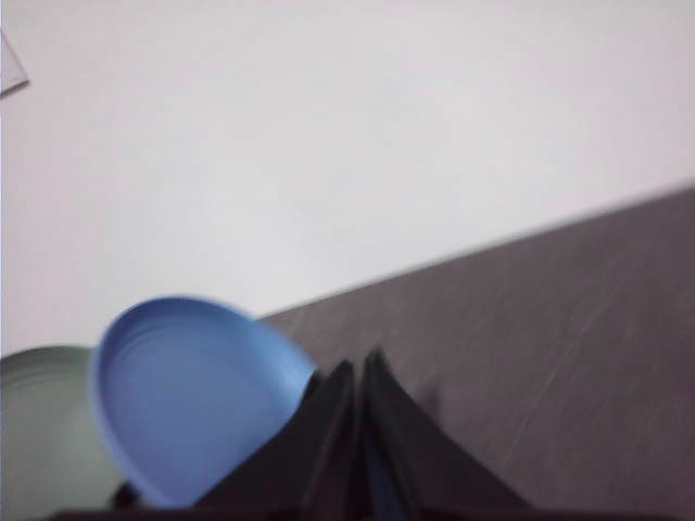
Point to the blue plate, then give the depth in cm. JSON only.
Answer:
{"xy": [190, 396], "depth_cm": 34.9}

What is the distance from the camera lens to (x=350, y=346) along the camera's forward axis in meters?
0.586

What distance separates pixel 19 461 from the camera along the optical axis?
355mm

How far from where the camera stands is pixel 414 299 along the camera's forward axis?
646 mm

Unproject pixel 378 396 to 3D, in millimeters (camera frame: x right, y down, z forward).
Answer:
(4, 28, 99)

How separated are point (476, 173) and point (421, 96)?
13.2 centimetres

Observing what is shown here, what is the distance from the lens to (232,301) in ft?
2.669

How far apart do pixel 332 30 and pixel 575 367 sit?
1.700ft

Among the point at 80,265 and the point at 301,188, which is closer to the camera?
the point at 301,188

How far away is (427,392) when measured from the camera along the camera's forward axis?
1.445 feet

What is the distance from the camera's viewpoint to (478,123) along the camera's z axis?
67.6 cm

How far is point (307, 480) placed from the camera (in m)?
0.073

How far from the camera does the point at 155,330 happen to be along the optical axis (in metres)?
0.352

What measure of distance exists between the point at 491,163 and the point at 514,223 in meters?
0.095

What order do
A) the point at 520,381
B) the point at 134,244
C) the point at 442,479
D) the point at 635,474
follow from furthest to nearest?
the point at 134,244 > the point at 520,381 > the point at 635,474 > the point at 442,479

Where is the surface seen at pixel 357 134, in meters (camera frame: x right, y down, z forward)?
(0.002, -0.179, 0.702)

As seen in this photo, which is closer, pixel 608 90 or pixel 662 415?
pixel 662 415

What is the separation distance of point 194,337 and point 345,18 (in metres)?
0.482
